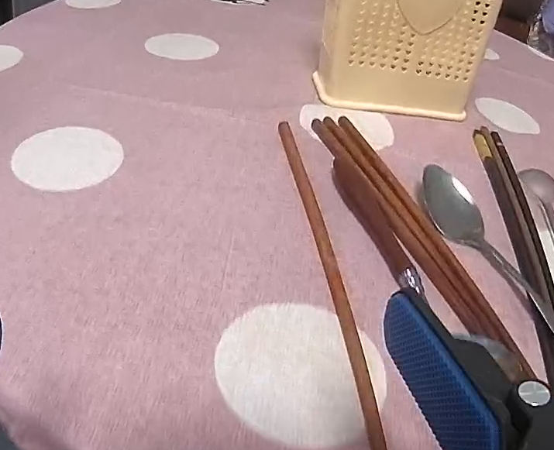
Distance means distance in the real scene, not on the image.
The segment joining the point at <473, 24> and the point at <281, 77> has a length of 167 mm.
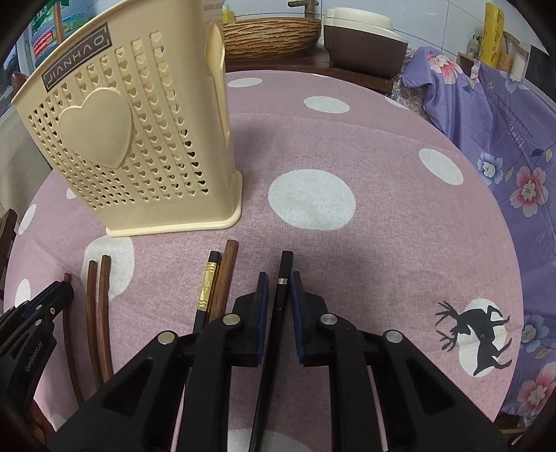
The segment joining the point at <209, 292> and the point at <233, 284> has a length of 17 mm.
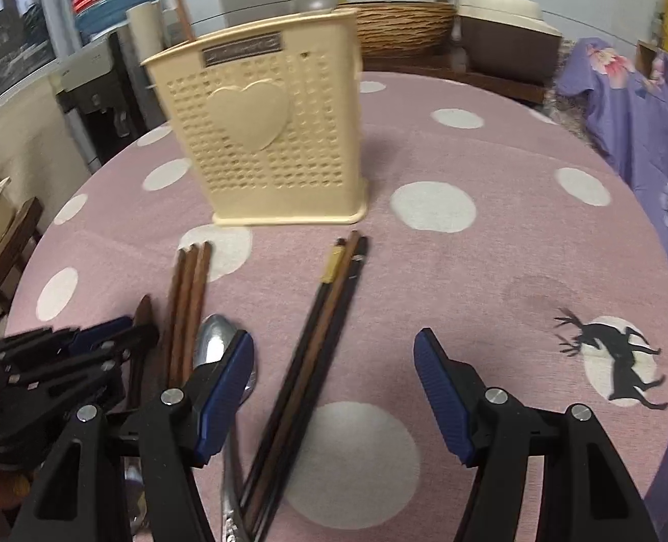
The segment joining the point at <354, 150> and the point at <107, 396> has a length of 201 mm.
